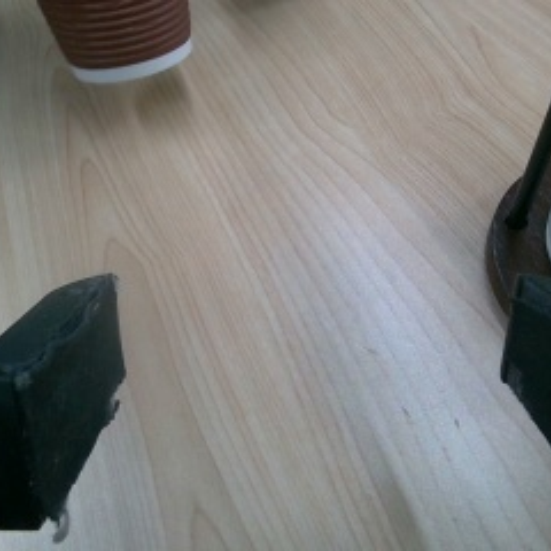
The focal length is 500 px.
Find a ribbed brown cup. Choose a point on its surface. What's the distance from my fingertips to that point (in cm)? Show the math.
Where the fingertips would meet: at (311, 304), depth ~ 11.2 cm
Ribbed brown cup: at (115, 33), depth ~ 22.0 cm
Ahead = object depth - fingertip depth = 22.0 - 11.2 = 10.8 cm
Right of the fingertips ~ -7.8 cm
Down from the fingertips ~ -11.4 cm
Total distance = sqrt(ahead**2 + right**2 + down**2) = sqrt(10.8**2 + (-7.8)**2 + (-11.4)**2) = 17.5 cm
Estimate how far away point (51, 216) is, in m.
0.248
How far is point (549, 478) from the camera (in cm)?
16.1
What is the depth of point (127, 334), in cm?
20.9
